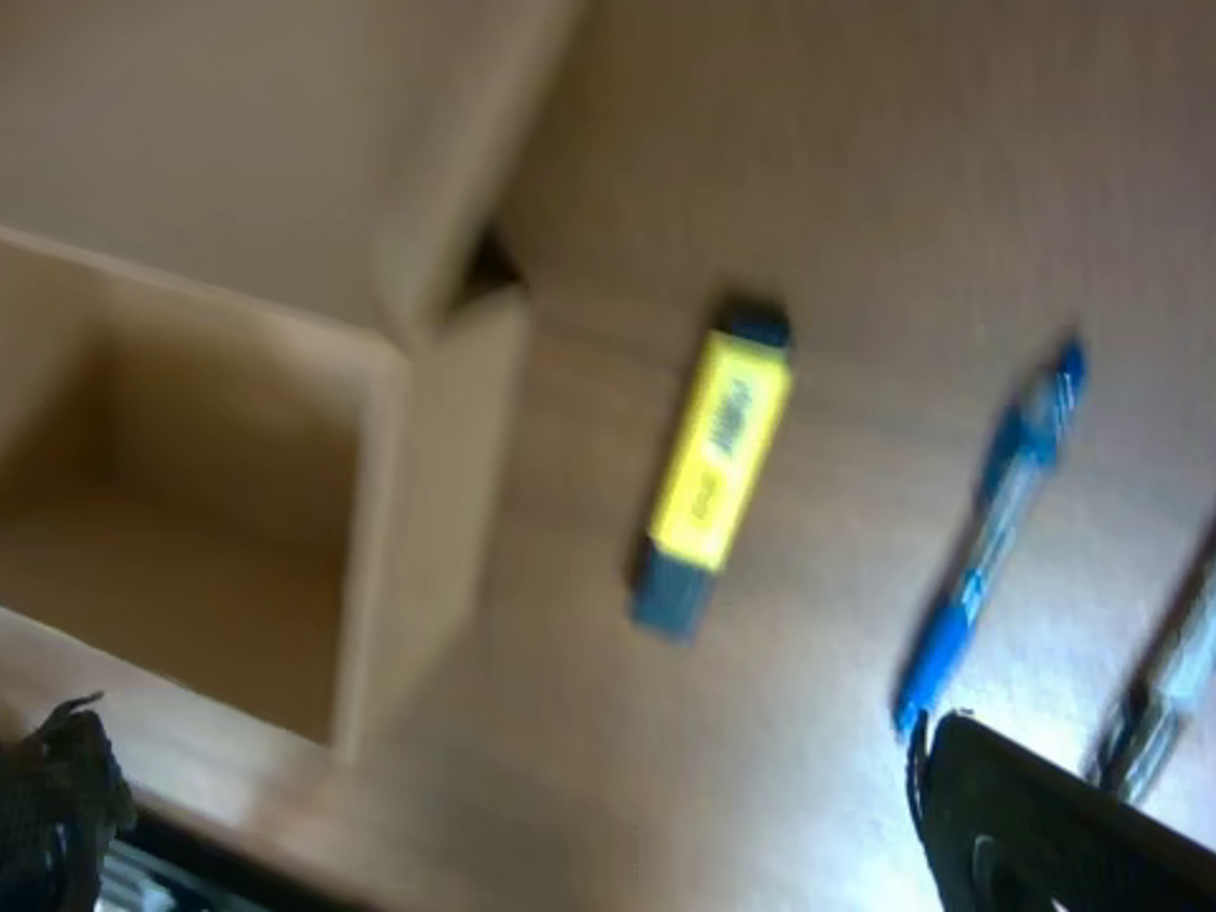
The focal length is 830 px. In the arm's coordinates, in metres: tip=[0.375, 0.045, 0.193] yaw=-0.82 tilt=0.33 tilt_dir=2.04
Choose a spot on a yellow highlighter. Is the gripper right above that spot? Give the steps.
Yellow highlighter: at (741, 383)
Spot straight below the gripper: (709, 379)
Gap right in the picture ≈ 0.009 m
Gap up in the picture ≈ 0.000 m
Picture right, in the arm's axes = (cos(yaw), sin(yaw)) = (cos(-0.82), sin(-0.82)) = (0.682, -0.731)
Picture up, in the arm's axes = (-sin(yaw), cos(yaw)) = (0.731, 0.682)
Move = gap right * picture right + gap up * picture up = 0.009 * (0.682, -0.731) + 0.000 * (0.731, 0.682) = (0.006, -0.007) m
Target = tip + move = (0.375, 0.045) + (0.006, -0.007) = (0.381, 0.038) m
Distance to move = sqrt(0.006^2 + (-0.007)^2) = 0.009 m
Lined up (within 0.02 m)? 0.009 < 0.02, so yes
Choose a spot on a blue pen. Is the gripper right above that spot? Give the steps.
Blue pen: at (1022, 457)
Spot straight below the gripper: (709, 379)
Gap right in the picture ≈ 0.095 m
Gap up in the picture ≈ -0.019 m
Picture right, in the arm's axes = (cos(yaw), sin(yaw)) = (cos(-0.82), sin(-0.82)) = (0.682, -0.731)
Picture up, in the arm's axes = (-sin(yaw), cos(yaw)) = (0.731, 0.682)
Move = gap right * picture right + gap up * picture up = 0.095 * (0.682, -0.731) + (-0.019) * (0.731, 0.682) = (0.051, -0.082) m
Target = tip + move = (0.375, 0.045) + (0.051, -0.082) = (0.426, -0.037) m
Distance to move = sqrt(0.051^2 + (-0.082)^2) = 0.097 m
Lined up (within 0.02 m)? 0.097 >= 0.02, so no
